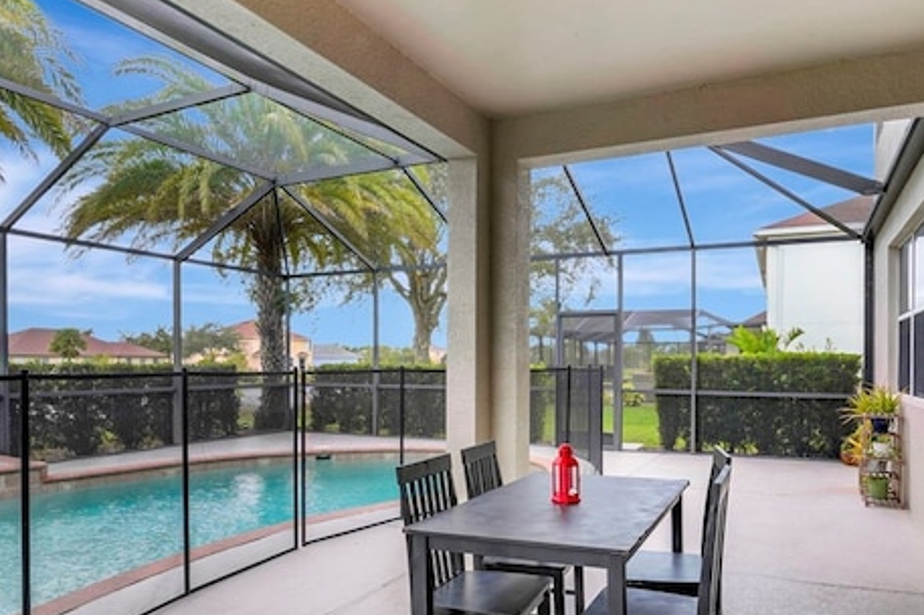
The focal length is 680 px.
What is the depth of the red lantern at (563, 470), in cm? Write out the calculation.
Endpoints: (565, 443), (565, 506)
Real size ≈ 26.5 cm
Apparent size = 506 − 443 = 63 px
Depth = focal length × real size ÷ apparent size = 680 × 26.5 ÷ 63 = 286.0 cm
